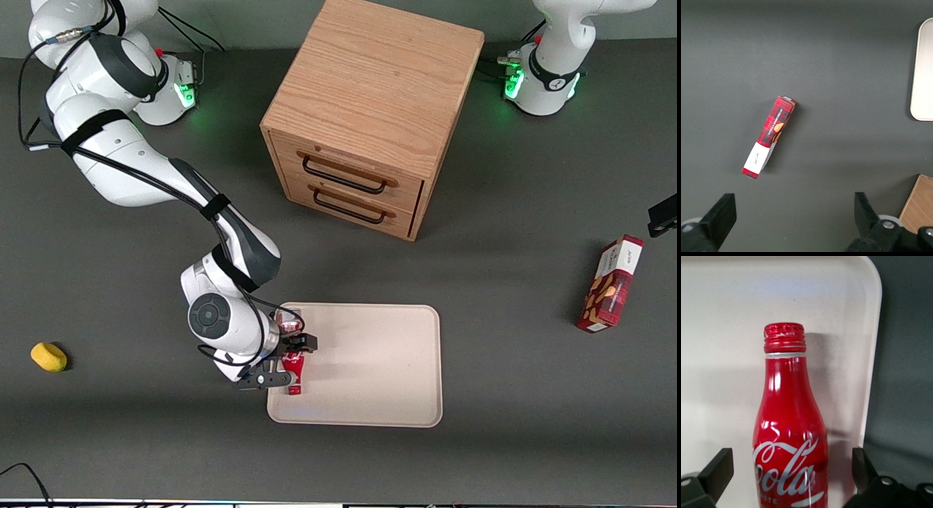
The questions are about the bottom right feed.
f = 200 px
Looking at the wrist camera feed, what's the up/down separation between the bottle located at x=790, y=435 and the gripper's pointing line?
=> Up by 0.9 inches.
Straight-line distance, gripper fingertips to the tray located at x=695, y=335?
=> 5.5 inches.
